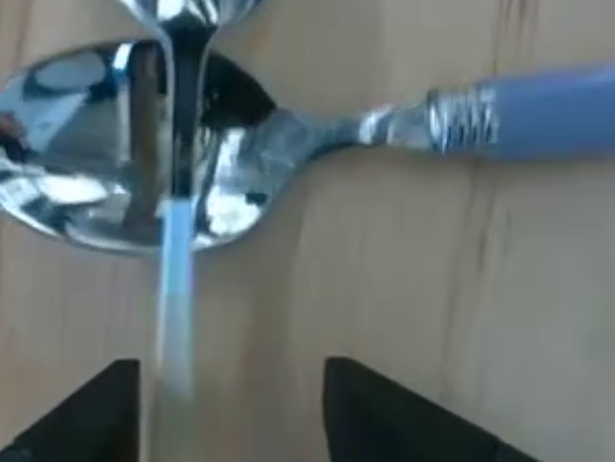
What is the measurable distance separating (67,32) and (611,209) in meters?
0.098

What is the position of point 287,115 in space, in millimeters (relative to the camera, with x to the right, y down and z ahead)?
(-4, -18, 111)

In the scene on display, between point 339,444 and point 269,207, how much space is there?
0.039 m

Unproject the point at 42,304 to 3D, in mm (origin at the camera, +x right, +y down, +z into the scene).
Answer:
(-43, 12, 104)

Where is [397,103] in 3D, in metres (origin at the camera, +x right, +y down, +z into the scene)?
(0.015, -0.021, 0.121)

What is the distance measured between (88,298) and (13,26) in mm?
47

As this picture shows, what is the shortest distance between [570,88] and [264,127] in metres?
0.051

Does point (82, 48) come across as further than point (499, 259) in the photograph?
No

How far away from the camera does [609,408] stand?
126 millimetres

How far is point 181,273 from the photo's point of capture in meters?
0.105

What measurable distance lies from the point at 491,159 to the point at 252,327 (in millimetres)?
50

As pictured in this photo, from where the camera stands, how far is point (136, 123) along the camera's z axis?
0.100m

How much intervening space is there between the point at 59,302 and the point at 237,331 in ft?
0.098

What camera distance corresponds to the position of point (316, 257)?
11.5cm

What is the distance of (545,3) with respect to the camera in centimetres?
12.9

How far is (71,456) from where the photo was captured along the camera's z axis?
66mm

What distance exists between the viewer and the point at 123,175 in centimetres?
9.9

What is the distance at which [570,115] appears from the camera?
0.121 meters

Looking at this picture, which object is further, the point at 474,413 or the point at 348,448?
the point at 474,413

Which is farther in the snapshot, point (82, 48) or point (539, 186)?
point (539, 186)

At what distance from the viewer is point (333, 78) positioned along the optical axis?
11.9 centimetres
